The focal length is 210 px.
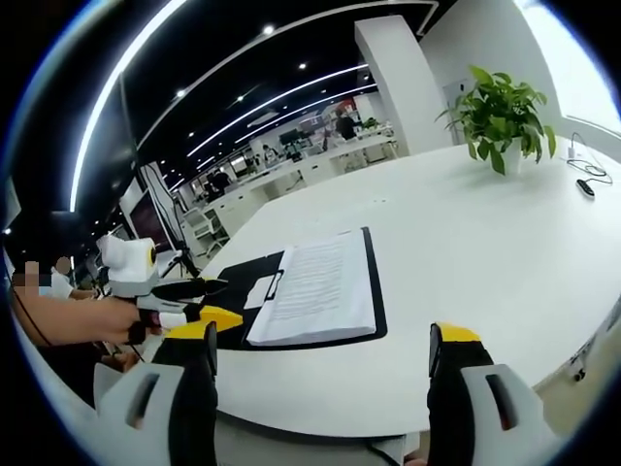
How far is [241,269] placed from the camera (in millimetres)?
593

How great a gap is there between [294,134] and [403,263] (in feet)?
19.052

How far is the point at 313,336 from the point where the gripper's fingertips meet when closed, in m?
0.171

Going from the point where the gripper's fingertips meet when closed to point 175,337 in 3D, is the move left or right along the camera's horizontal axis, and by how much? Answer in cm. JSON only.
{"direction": "left", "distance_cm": 9.9}

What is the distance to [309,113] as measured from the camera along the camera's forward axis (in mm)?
5670

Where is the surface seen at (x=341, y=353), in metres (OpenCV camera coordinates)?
(0.030, 0.158, 0.244)

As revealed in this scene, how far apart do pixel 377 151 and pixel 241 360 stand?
16.481ft

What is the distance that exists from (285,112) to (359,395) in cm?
684.2

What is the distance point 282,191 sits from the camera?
377.5cm

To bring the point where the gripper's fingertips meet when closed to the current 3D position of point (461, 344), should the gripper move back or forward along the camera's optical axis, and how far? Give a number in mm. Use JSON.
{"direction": "back", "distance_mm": 32}

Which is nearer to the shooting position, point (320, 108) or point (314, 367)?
point (314, 367)

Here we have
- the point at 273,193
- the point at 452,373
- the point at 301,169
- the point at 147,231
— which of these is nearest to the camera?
the point at 452,373

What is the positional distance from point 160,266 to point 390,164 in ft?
3.708

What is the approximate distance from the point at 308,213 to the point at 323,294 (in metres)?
0.491

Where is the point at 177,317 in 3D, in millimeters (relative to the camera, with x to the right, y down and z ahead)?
(-156, 89, 173)

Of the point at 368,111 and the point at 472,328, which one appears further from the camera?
the point at 368,111

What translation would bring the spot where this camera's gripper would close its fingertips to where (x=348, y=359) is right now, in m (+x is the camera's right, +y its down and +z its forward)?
(0.036, 0.099, 0.107)

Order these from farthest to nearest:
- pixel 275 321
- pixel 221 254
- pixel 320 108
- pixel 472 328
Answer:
pixel 320 108 → pixel 221 254 → pixel 275 321 → pixel 472 328

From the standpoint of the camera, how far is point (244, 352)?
0.983ft

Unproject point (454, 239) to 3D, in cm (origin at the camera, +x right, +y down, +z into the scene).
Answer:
(26.6, 0.5, 33.8)

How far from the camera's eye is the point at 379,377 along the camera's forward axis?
19.3 centimetres

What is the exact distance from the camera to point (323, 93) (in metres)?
5.341

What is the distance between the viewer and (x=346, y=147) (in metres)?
2.844

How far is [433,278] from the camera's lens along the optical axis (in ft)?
0.948

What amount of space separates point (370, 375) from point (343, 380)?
3.4 centimetres

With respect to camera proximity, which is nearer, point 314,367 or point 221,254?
point 314,367

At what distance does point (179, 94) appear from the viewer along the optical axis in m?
1.969
